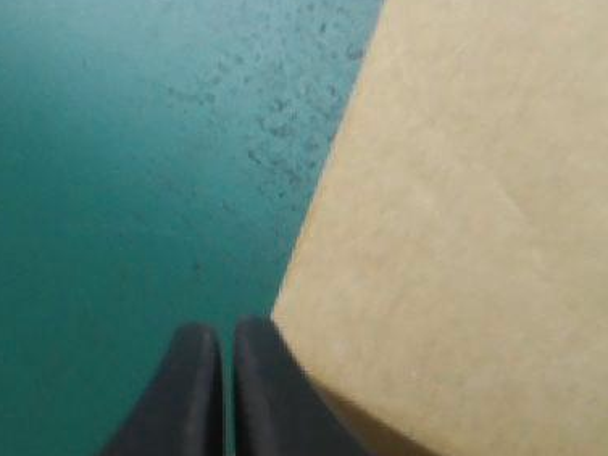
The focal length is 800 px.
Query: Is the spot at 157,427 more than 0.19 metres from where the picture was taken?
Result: no
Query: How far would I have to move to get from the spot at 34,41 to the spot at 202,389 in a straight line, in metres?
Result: about 0.462 metres
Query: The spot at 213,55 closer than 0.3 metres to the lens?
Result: no
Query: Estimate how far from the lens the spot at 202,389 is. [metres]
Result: about 0.096 metres
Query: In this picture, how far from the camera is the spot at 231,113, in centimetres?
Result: about 44.3 centimetres
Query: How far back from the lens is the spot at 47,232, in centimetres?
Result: about 48.5 centimetres
